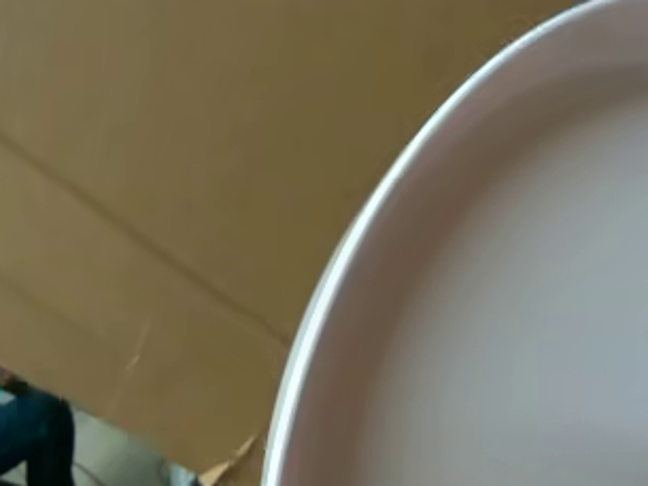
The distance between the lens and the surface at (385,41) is 0.401 metres.
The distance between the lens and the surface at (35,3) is 0.355 metres.
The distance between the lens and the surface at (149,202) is 0.422 metres.
